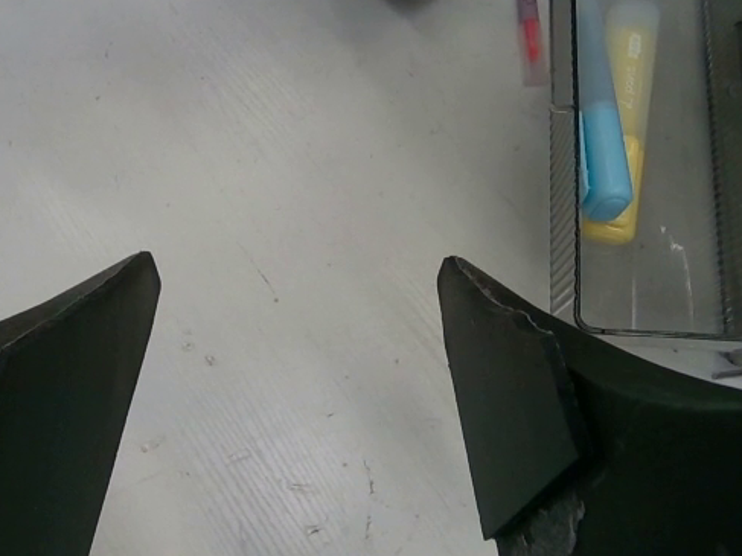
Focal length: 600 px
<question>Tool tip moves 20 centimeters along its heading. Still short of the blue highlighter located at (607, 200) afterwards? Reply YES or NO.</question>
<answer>NO</answer>
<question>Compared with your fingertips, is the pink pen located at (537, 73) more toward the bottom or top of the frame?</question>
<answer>The pink pen located at (537, 73) is closer to the top edge than the fingertips.</answer>
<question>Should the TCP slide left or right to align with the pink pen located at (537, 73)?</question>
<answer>From what I can see, right.</answer>
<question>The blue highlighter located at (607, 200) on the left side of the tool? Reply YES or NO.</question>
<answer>NO</answer>
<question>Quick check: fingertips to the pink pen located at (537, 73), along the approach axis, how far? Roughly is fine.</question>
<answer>0.20 meters ahead.</answer>
